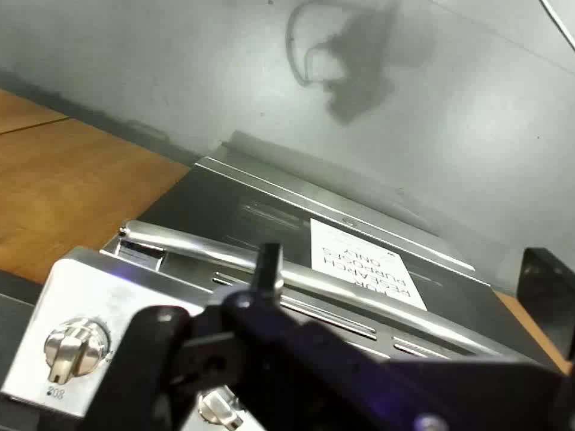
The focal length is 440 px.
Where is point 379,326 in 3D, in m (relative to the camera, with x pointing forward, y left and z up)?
(0.622, -0.132, -0.160)

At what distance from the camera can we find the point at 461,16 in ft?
3.857

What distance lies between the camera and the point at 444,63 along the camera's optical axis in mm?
1218

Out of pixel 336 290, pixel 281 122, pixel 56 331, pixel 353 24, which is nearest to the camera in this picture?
pixel 56 331

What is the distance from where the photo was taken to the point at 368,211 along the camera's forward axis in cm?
125.1

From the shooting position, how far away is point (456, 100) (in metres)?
1.247

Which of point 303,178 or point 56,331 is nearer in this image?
point 56,331

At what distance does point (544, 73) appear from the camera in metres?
1.204

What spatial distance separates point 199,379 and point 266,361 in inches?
1.08

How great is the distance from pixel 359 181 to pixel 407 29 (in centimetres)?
44.9

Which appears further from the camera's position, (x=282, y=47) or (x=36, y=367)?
(x=282, y=47)

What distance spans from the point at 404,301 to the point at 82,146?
817mm

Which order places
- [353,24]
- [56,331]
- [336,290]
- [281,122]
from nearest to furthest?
[56,331], [336,290], [353,24], [281,122]

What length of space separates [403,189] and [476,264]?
0.363 meters

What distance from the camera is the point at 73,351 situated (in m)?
0.398

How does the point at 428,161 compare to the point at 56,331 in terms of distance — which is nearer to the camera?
the point at 56,331

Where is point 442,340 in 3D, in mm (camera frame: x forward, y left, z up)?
(655, -238, -192)

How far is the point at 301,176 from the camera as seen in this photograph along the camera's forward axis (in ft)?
4.426

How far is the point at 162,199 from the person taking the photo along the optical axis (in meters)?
0.744

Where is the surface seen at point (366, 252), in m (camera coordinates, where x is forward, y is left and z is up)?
(0.905, -0.165, -0.078)

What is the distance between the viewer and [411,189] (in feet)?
4.397

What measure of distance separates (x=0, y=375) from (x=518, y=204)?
1346 mm

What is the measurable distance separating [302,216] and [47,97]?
0.871m
